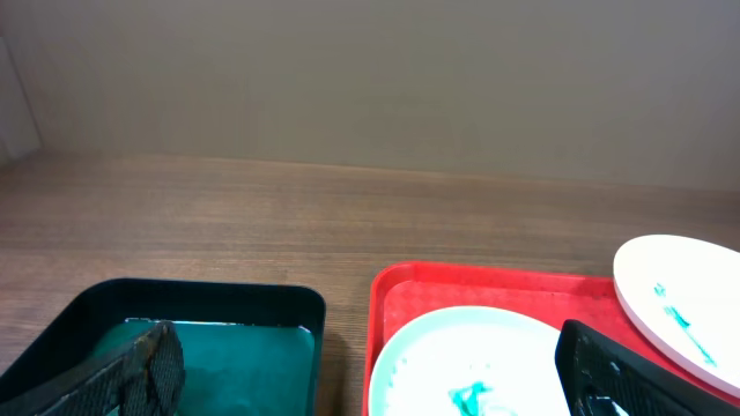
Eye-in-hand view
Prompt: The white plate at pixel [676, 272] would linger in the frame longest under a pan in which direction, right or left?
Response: Right

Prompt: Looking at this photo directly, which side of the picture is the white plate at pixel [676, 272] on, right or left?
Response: Right

